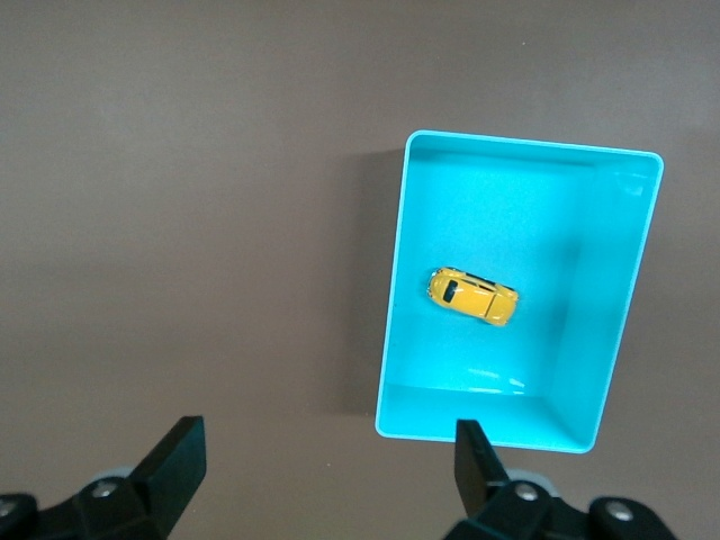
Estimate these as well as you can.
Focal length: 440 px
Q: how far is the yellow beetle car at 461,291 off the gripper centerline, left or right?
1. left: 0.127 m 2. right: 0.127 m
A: 2
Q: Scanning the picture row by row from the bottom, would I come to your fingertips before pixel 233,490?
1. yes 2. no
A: 2
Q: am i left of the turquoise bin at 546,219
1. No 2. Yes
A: 2
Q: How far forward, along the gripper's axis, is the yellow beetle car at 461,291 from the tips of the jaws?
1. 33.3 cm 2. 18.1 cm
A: 1
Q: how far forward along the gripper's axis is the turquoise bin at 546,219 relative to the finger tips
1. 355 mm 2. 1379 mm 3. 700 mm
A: 1
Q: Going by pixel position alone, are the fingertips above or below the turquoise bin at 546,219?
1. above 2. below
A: 2
